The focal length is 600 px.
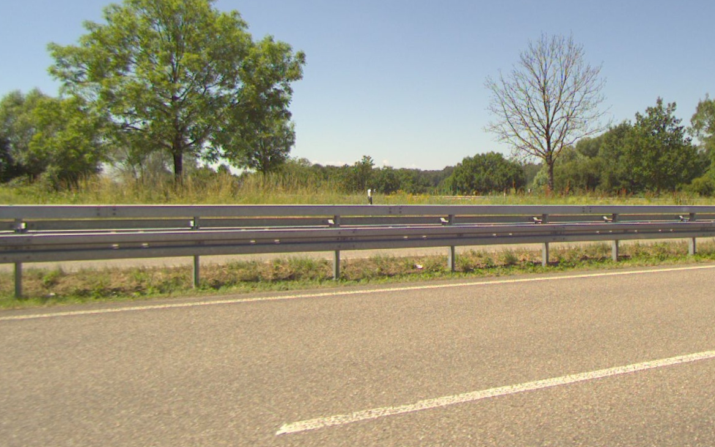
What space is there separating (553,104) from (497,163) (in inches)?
1741

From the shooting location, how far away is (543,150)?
34043 mm

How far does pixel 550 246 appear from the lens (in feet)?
38.4

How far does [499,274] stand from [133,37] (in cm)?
2386

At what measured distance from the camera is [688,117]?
49.2 m

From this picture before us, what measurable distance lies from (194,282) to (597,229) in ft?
23.3

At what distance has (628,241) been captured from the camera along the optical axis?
12339mm

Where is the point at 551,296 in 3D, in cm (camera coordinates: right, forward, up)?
(234, 715, -86)

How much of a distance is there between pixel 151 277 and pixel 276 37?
2088 cm

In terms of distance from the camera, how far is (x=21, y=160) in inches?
2115

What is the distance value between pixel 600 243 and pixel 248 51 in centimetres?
1770

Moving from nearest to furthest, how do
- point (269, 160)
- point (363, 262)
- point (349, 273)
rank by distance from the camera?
point (349, 273) < point (363, 262) < point (269, 160)

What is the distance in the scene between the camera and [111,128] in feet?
79.6

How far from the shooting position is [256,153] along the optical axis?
151ft

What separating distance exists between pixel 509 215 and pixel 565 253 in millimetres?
1402

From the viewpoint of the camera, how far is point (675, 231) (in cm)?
1155

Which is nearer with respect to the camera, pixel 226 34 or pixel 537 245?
pixel 537 245

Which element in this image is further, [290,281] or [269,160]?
[269,160]

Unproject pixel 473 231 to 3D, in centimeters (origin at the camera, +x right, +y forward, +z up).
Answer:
(190, 976, -13)

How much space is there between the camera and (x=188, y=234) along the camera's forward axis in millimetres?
8150

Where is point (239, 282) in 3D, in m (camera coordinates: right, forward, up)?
(-1.47, 8.00, -0.71)

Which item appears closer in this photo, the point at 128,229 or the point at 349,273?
the point at 128,229

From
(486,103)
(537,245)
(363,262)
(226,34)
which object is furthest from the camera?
(486,103)
